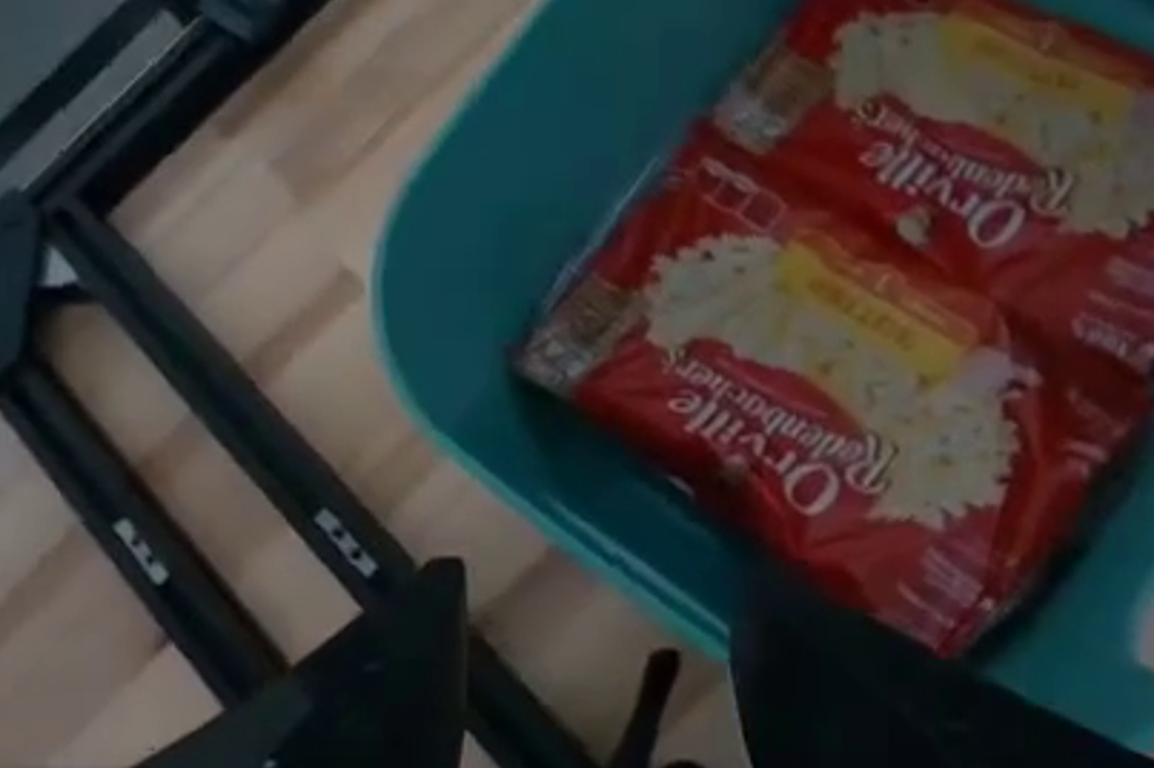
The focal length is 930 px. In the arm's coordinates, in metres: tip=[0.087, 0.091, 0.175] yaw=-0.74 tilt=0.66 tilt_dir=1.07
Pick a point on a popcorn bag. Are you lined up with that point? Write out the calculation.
Popcorn bag: pixel (874, 422)
Where the gripper would land if lowered vertically: (675, 684)
Offset right in the image ≈ 0.060 m
Offset up in the image ≈ 0.068 m
Image right, in the arm's axes = (cos(yaw), sin(yaw)) = (cos(-0.74), sin(-0.74)) = (0.738, -0.674)
Image up, in the arm's axes = (-sin(yaw), cos(yaw)) = (0.674, 0.738)
Move = offset right * image right + offset up * image up = 0.060 * (0.738, -0.674) + 0.068 * (0.674, 0.738) = (0.090, 0.010) m
Target = tip + move = (0.087, 0.091) + (0.090, 0.010) = (0.177, 0.101) m
Length of the move = sqrt(0.090^2 + 0.010^2) = 0.091 m
Lined up (within 0.02 m)? 0.091 >= 0.02, so no
